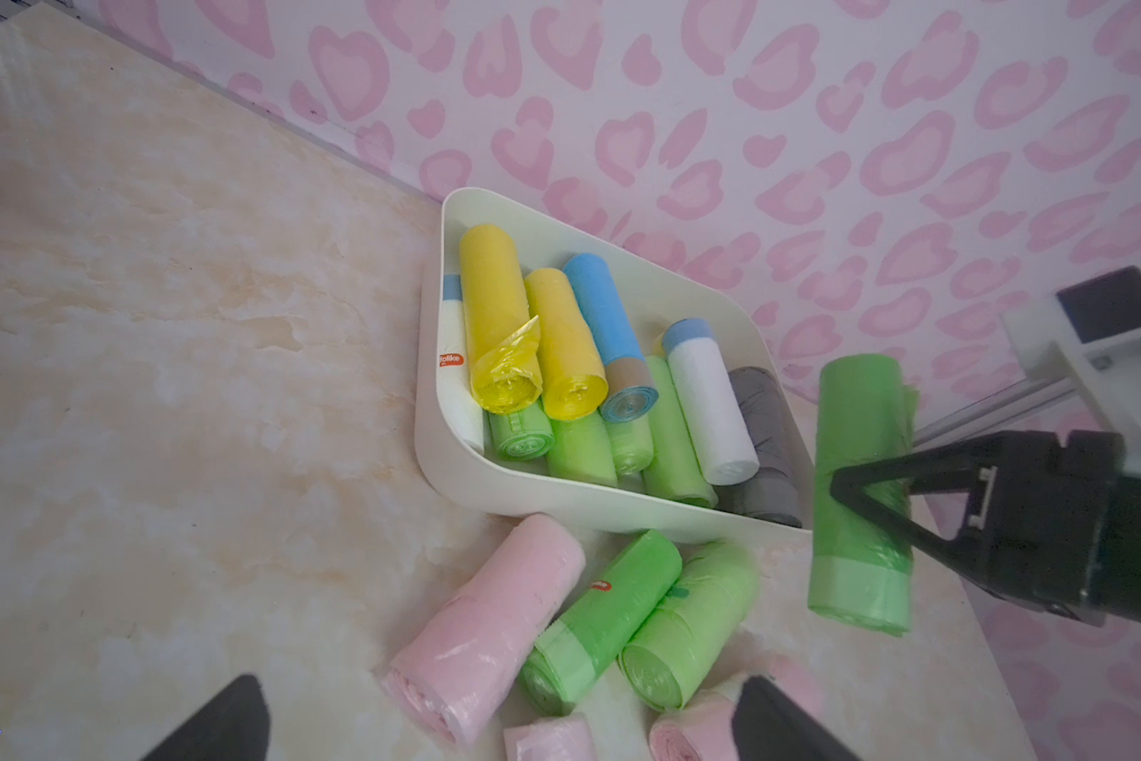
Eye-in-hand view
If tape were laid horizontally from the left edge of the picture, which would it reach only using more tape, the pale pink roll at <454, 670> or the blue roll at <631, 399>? the blue roll
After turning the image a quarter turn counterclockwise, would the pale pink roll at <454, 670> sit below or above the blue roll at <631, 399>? below
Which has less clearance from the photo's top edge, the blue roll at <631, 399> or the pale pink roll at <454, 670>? the blue roll
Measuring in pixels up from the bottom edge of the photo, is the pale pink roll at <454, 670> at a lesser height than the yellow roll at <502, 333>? yes
